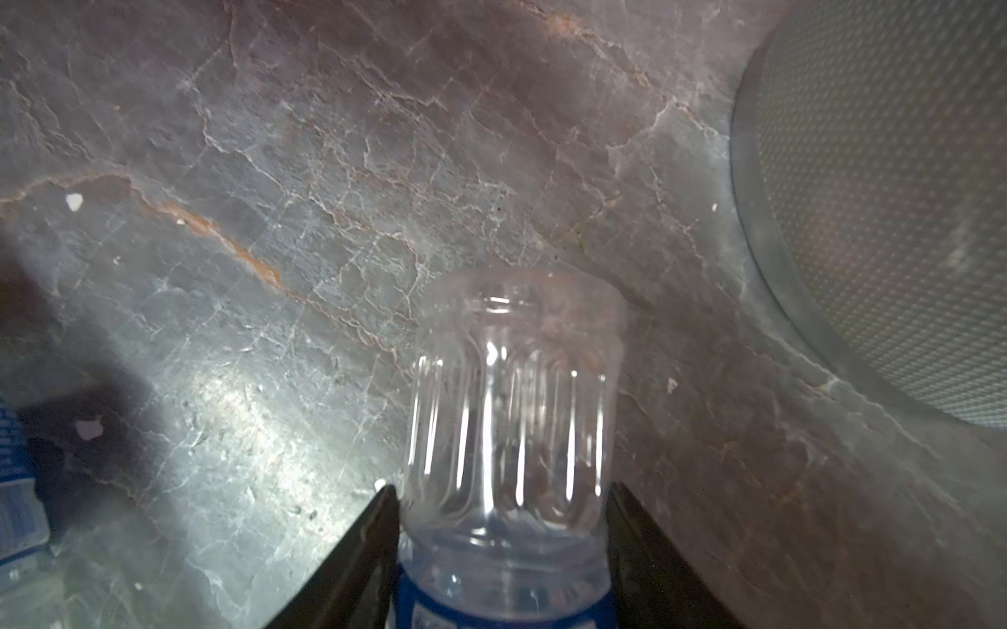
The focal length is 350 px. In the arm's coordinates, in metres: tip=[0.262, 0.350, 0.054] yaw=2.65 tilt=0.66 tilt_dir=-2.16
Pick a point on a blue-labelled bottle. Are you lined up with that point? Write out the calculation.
Blue-labelled bottle: pixel (509, 392)
Going straight down, the gripper lands at: (486, 471)
Error right in the image: about 0.010 m
Error up in the image: about 0.027 m
Image right, in the arm's axes = (cos(yaw), sin(yaw)) = (cos(2.65), sin(2.65)) = (-0.882, 0.472)
Image up, in the arm's axes = (-sin(yaw), cos(yaw)) = (-0.472, -0.882)
Move = error right * image right + error up * image up = 0.010 * (-0.882, 0.472) + 0.027 * (-0.472, -0.882) = (-0.022, -0.019) m
Target = tip + move = (0.262, 0.350) + (-0.022, -0.019) = (0.240, 0.331) m
Length of the move = sqrt((-0.022)^2 + (-0.019)^2) = 0.029 m
Lined up (within 0.02 m)? 0.029 >= 0.02, so no
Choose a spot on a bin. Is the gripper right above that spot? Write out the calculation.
Bin: pixel (882, 207)
Going straight down, the gripper lands at: (486, 471)
Error right in the image: about 0.125 m
Error up in the image: about 0.080 m
Image right, in the arm's axes = (cos(yaw), sin(yaw)) = (cos(2.65), sin(2.65)) = (-0.882, 0.472)
Image up, in the arm's axes = (-sin(yaw), cos(yaw)) = (-0.472, -0.882)
Move = error right * image right + error up * image up = 0.125 * (-0.882, 0.472) + 0.080 * (-0.472, -0.882) = (-0.148, -0.012) m
Target = tip + move = (0.262, 0.350) + (-0.148, -0.012) = (0.114, 0.338) m
Length of the move = sqrt((-0.148)^2 + (-0.012)^2) = 0.148 m
Lined up (within 0.02 m)? 0.148 >= 0.02, so no
